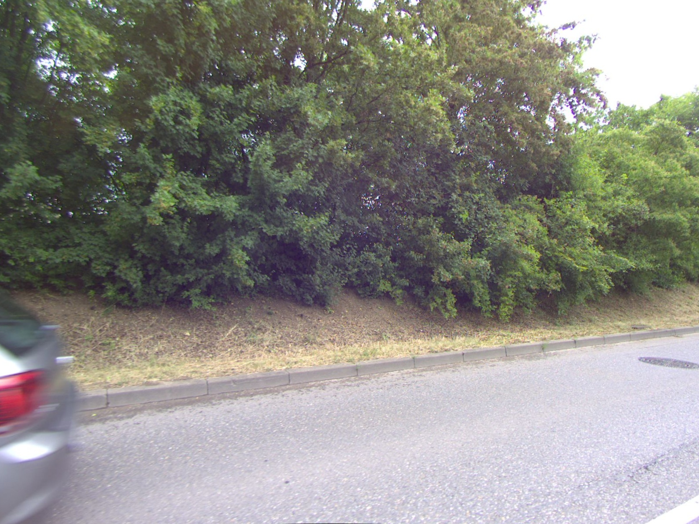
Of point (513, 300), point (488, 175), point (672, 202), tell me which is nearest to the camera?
point (513, 300)

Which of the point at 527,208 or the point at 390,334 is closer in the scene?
the point at 390,334

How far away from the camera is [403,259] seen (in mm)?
9532

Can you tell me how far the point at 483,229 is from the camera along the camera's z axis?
9.83 meters

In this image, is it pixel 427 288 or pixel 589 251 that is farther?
pixel 589 251

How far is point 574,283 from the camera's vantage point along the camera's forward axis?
10.9m

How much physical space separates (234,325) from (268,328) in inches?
21.9

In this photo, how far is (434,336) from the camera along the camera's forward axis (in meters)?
7.63

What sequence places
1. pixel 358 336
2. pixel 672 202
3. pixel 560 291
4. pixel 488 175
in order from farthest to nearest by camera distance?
pixel 672 202, pixel 488 175, pixel 560 291, pixel 358 336

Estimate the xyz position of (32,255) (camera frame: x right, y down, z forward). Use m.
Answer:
(-4.35, -0.09, 5.75)

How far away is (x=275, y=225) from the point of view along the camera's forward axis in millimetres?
6538

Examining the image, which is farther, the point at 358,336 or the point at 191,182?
the point at 358,336

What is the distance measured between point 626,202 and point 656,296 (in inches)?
211

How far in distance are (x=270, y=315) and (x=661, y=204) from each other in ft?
37.8

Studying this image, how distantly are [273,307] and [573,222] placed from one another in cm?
736

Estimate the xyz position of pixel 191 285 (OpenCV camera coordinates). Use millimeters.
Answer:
(-2587, 370, 6945)

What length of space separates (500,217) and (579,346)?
3669 millimetres

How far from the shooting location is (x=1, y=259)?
6.23 meters

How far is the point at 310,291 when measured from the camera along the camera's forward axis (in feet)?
27.3

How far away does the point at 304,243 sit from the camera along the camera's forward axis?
7.93 m

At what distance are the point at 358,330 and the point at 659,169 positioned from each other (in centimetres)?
981

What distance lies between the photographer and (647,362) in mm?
7137

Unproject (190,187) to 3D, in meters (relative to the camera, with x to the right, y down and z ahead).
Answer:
(-2.36, -1.06, 6.30)
